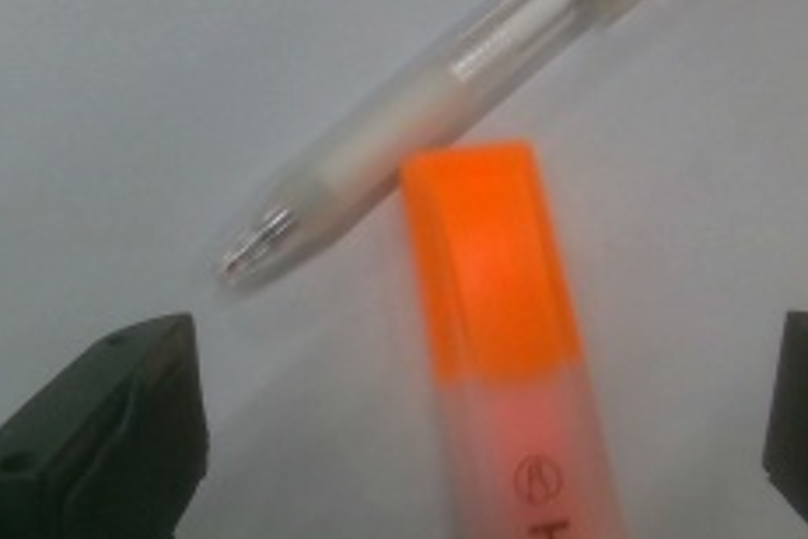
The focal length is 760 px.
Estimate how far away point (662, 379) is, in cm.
13.4
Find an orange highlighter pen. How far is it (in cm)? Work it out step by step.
Pixel: (508, 414)
Edge pixels: (450, 456), (594, 430)
Size in the image = sqrt((594 - 450)^2 + (456 - 430)^2) = 146 px
Actual size ≈ 2.3 cm
Depth = focal length * actual size / size in the image = 760 * 2.3 / 146 = 12.0 cm
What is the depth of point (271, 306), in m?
0.132
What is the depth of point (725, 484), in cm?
13.0
